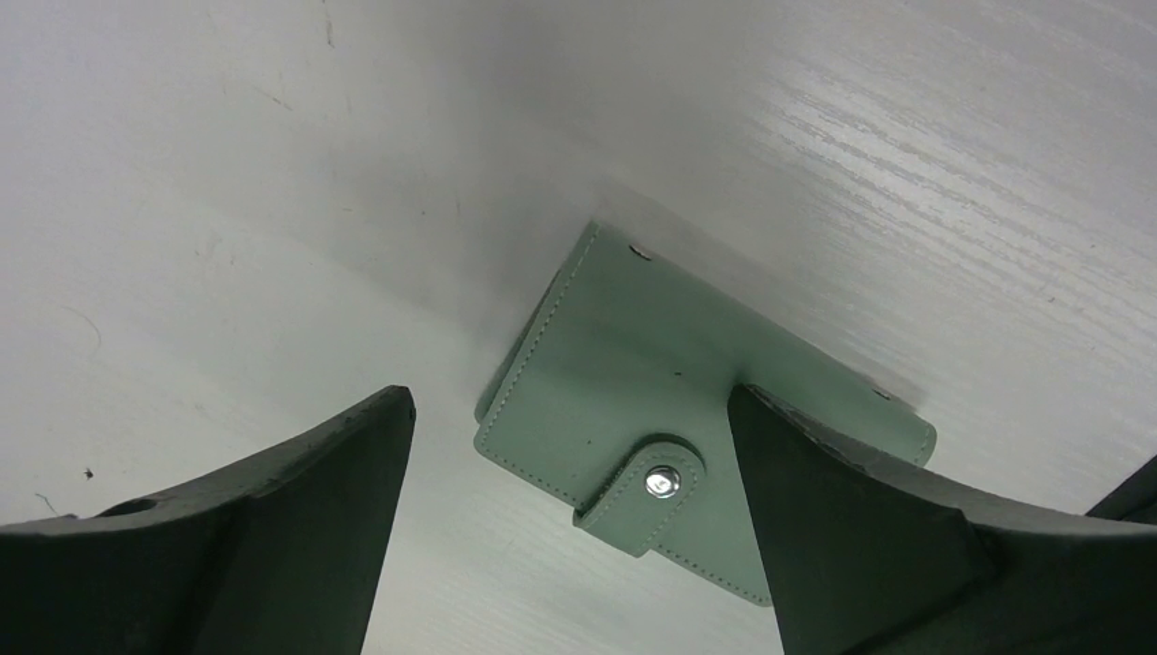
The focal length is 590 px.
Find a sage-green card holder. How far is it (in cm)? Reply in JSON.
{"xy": [641, 369], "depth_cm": 16.1}
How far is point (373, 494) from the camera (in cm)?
11.9
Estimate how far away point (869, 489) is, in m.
0.08
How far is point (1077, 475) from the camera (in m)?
0.16
